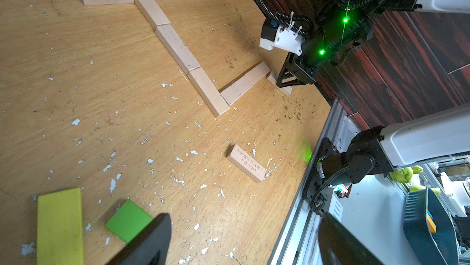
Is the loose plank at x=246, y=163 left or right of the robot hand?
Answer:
right
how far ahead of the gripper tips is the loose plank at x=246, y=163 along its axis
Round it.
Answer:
Estimated 7 inches.
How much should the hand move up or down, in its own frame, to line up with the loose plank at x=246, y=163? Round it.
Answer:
You'd move 4 inches down.
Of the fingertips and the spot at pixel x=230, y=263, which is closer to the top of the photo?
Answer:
The fingertips are nearer the top of the photo than the spot at pixel x=230, y=263.
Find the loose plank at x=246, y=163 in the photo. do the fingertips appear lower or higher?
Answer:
In the photo, the fingertips appear lower than the loose plank at x=246, y=163.
